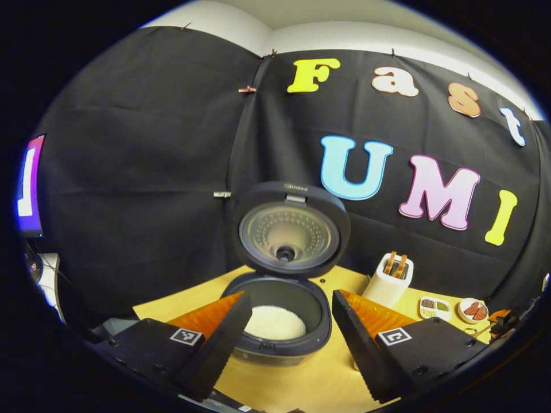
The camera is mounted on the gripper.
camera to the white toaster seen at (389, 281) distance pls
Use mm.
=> Approximately 415 millimetres
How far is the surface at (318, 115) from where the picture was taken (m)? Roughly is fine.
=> Approximately 0.80 metres
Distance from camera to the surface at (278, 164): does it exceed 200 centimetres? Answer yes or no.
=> No
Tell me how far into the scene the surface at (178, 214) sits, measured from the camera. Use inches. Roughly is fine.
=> Approximately 33 inches
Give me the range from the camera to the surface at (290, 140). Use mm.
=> Approximately 895 millimetres
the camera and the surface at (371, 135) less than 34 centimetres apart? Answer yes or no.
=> No
